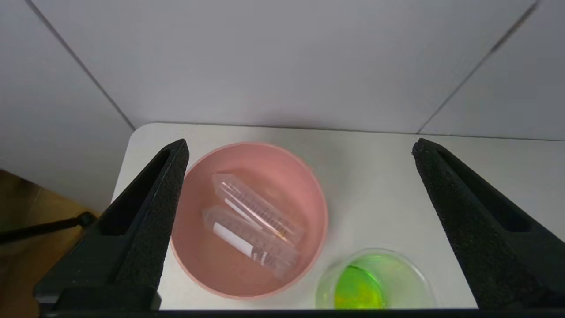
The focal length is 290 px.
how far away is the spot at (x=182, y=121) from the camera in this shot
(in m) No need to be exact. Somewhere near 0.39 m.
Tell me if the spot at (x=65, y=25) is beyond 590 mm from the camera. No
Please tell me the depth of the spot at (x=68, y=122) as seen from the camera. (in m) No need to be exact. About 0.40 m.
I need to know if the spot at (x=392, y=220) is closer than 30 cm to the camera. No
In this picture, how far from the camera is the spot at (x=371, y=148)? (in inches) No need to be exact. It's about 16 in away.
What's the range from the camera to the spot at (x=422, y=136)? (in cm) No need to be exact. That's 41 cm.
